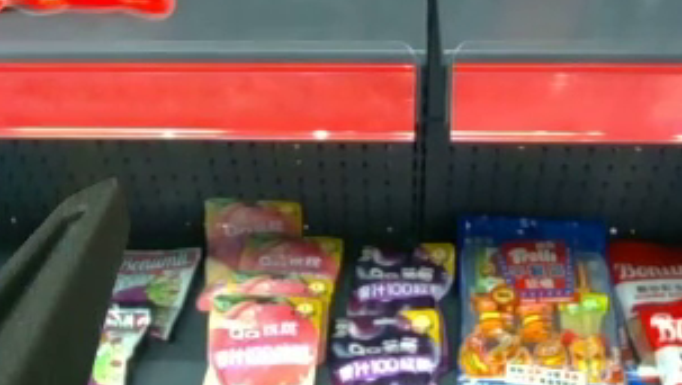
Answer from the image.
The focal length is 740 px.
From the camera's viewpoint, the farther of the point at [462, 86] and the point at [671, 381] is the point at [671, 381].
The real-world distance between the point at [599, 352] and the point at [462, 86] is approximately 41 cm.
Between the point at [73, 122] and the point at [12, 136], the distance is 4 cm.
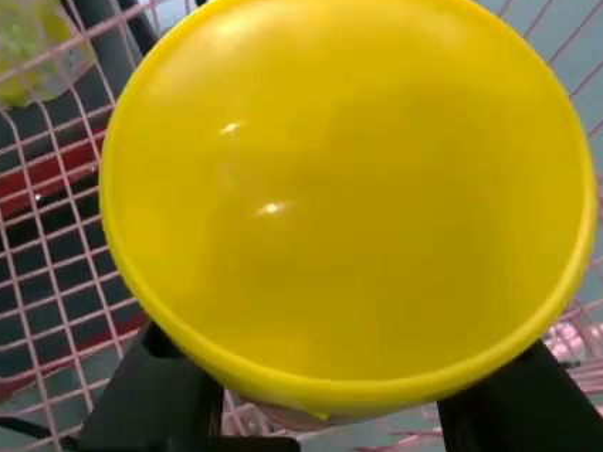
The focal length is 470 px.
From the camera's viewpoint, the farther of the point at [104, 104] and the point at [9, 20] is the point at [104, 104].
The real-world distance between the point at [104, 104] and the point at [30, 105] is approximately 8 cm.
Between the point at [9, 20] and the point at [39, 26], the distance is 2 cm.
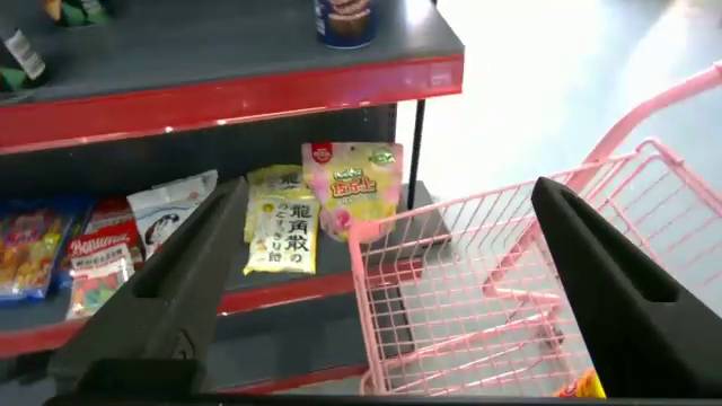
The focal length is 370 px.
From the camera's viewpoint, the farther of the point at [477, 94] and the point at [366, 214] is the point at [477, 94].
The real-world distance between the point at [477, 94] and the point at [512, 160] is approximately 45 cm.
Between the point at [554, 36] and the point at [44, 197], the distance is 242 cm.
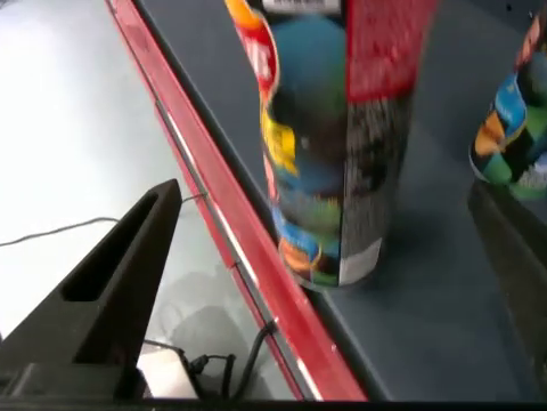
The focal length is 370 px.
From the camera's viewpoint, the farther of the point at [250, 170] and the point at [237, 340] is the point at [237, 340].
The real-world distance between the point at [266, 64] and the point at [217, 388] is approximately 110 cm.
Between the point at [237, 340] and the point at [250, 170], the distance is 92 cm.
